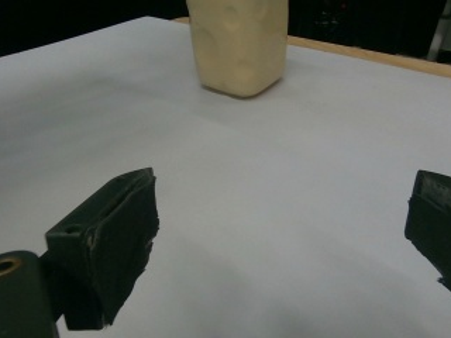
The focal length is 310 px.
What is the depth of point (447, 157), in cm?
24.2
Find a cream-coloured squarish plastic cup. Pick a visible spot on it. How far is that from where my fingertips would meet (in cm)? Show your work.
Where the fingertips would meet: at (274, 186), depth ≈ 11.2 cm
Cream-coloured squarish plastic cup: at (238, 27), depth ≈ 27.5 cm
Forward = object depth - fingertip depth = 27.5 - 11.2 = 16.3 cm
Right of the fingertips ≈ -1.9 cm
Down from the fingertips ≈ -13.4 cm
Straight-line distance = √(forward² + right² + down²) = √(16.3² + (-1.9)² + (-13.4)²) = 21.2 cm
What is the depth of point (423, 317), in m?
0.148
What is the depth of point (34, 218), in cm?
20.7
